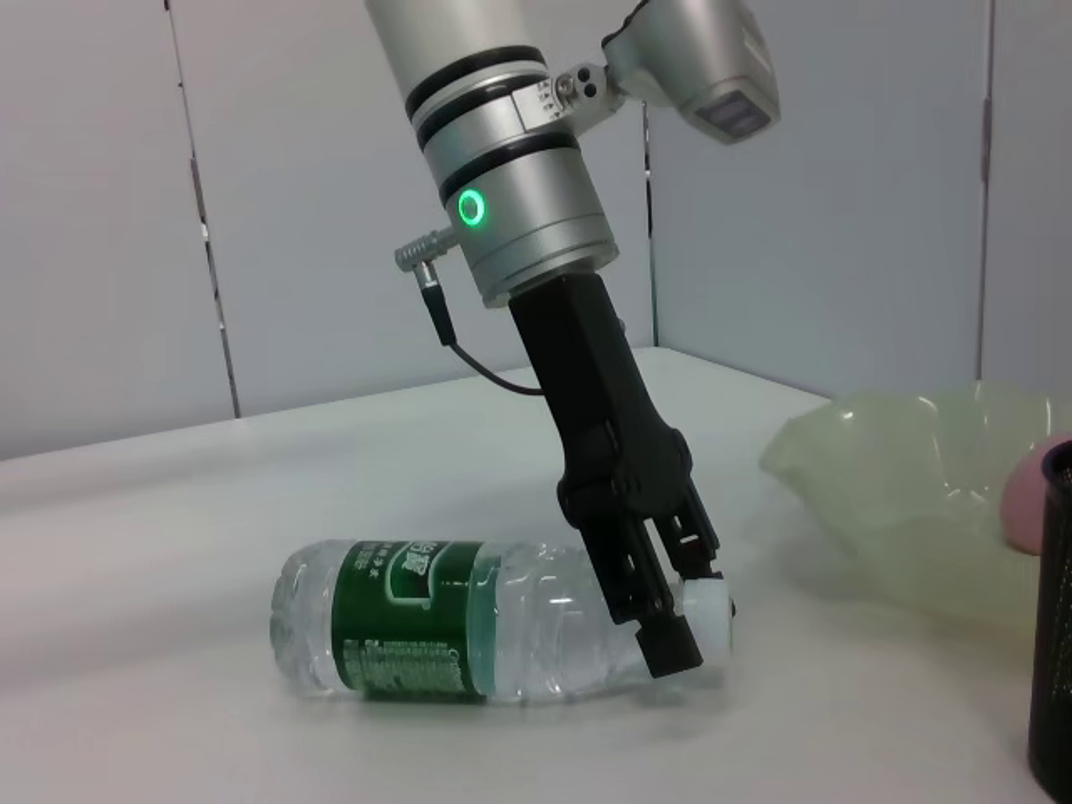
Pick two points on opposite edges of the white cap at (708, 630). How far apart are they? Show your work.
Real size ≈ 3.2 cm
Edges: (705, 578), (711, 666)
Size in the image = √((711 - 705)² + (666 - 578)²) = 88 px
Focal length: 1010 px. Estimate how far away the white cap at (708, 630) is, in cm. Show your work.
Distance from the camera = focal length · real size / size in the image = 1010 · 3.2 / 88 = 36.7 cm
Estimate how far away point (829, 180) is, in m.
0.72
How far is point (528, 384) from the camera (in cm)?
88.5
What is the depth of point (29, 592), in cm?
53.6
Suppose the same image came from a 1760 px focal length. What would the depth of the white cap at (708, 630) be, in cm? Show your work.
Distance from the camera = focal length · real size / size in the image = 1760 · 3.2 / 88 = 64.0 cm
